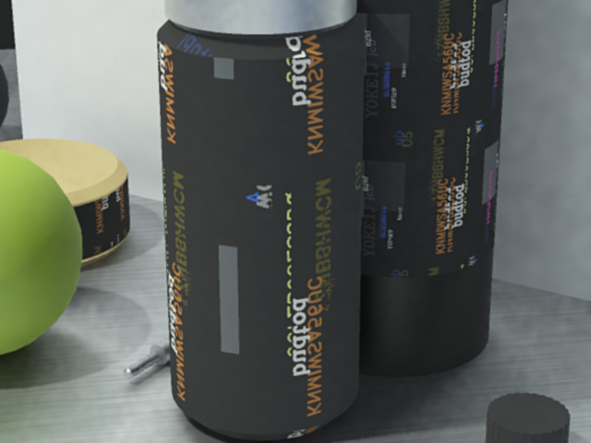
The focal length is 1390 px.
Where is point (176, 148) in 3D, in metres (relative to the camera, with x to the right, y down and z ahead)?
(-0.037, -0.023, 0.433)

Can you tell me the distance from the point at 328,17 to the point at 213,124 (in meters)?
0.05

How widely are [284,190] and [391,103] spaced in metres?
0.06

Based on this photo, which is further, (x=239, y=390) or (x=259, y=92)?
(x=239, y=390)

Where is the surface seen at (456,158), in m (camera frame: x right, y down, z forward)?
(0.055, -0.022, 0.478)

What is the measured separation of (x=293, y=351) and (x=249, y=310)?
0.81 inches

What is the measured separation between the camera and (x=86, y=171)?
1.984 feet

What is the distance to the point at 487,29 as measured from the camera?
1.536 feet

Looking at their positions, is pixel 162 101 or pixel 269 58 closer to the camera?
pixel 269 58

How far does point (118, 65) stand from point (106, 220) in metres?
0.09

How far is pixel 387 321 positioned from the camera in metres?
0.50

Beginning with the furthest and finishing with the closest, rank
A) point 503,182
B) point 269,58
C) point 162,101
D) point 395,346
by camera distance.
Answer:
point 503,182 > point 395,346 > point 162,101 > point 269,58

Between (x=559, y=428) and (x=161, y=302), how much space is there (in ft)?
0.61

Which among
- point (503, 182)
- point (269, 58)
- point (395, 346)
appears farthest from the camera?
point (503, 182)

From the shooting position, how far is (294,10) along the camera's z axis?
408 mm

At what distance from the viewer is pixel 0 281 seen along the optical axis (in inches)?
18.91

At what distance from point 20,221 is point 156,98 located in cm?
17.5

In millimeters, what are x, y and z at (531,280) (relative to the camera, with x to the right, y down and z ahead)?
(98, 24, 575)

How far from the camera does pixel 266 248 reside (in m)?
0.43

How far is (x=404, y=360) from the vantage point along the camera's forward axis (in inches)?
19.79

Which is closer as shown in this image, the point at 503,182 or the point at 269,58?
the point at 269,58

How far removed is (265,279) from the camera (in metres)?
0.44

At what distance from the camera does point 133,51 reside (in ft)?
2.12
